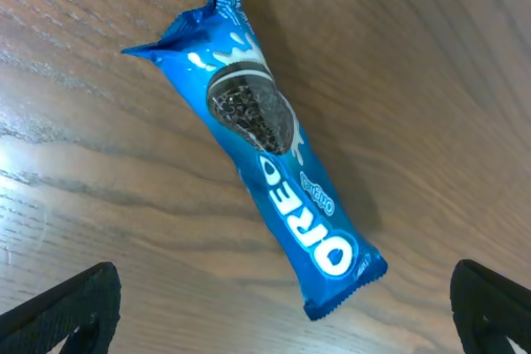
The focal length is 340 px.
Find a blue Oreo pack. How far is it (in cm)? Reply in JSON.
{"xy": [207, 55], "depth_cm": 13.8}
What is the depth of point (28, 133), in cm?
15.8
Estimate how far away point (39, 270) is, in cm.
17.4
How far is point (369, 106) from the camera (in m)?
0.22
